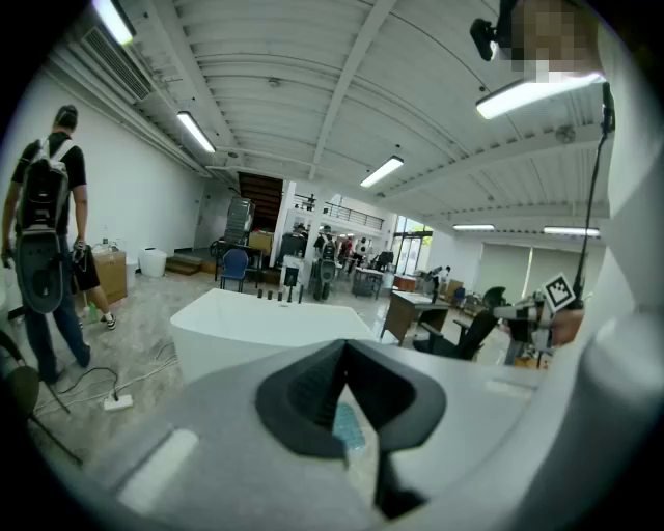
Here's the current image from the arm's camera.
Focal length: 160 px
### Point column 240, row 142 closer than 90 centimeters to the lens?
nope

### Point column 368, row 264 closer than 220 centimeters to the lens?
nope

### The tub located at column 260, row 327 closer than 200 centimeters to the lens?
yep

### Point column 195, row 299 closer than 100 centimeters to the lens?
nope

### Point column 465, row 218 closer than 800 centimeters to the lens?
yep

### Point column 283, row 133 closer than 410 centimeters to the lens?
yep

